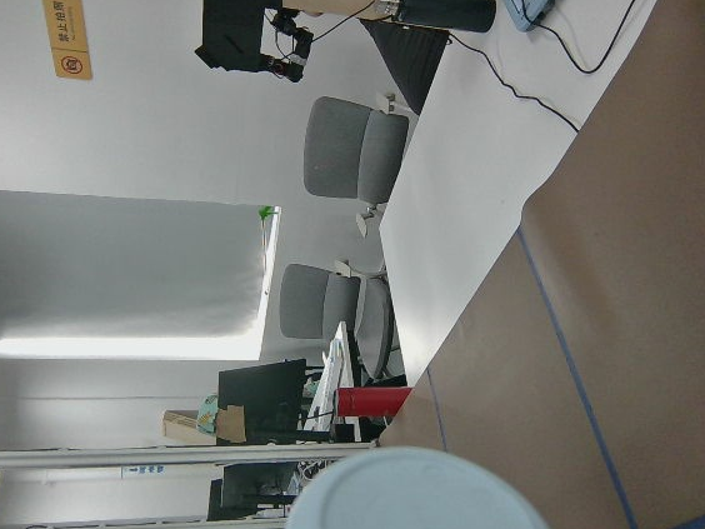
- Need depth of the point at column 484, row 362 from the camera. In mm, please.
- 870 mm
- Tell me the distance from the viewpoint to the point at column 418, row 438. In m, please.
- 1.133 m
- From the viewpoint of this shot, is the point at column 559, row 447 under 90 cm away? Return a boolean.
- true
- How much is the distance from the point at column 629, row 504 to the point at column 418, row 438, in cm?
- 59.3 cm
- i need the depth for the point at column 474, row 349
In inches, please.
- 35.6 in
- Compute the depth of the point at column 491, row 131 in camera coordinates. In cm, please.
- 109.5 cm
